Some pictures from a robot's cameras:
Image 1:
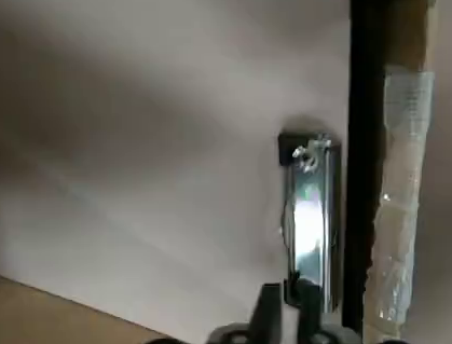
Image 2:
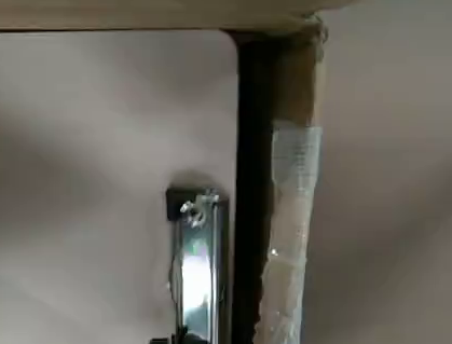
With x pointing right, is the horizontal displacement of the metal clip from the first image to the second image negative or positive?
negative
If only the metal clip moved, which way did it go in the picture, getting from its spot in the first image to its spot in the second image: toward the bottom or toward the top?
toward the bottom
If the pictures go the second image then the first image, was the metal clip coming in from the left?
yes
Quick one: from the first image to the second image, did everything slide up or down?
down
